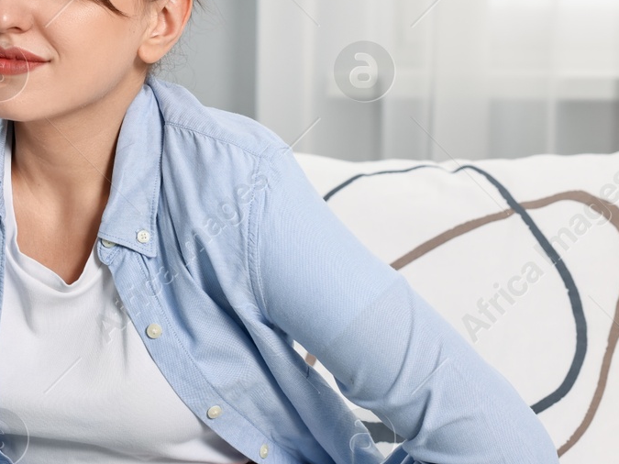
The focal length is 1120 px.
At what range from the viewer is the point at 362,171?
4.43 ft

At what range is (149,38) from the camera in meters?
0.93

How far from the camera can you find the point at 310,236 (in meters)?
0.88

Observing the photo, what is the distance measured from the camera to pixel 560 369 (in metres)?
1.24

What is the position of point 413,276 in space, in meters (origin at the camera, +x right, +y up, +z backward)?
(0.11, -0.05, -1.26)

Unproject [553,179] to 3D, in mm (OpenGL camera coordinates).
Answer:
(279, 61, -1337)

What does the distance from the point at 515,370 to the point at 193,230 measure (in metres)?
0.48

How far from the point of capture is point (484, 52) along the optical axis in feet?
6.72

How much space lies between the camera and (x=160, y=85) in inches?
39.1

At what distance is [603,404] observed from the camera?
1236mm

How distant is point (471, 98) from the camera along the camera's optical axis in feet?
6.80

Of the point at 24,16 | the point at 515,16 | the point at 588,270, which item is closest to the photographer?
the point at 24,16

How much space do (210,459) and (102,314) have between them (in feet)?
0.52

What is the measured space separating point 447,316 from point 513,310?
2.9 inches

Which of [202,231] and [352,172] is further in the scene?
[352,172]

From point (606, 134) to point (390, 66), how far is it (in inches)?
15.9

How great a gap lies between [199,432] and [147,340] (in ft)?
0.31

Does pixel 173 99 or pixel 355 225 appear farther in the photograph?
pixel 355 225

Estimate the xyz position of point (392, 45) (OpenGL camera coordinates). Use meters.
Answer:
(0.15, 0.35, -2.12)

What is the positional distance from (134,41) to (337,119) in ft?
4.25

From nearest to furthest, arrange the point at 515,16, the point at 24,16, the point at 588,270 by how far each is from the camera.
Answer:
1. the point at 24,16
2. the point at 588,270
3. the point at 515,16

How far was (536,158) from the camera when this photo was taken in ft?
4.57
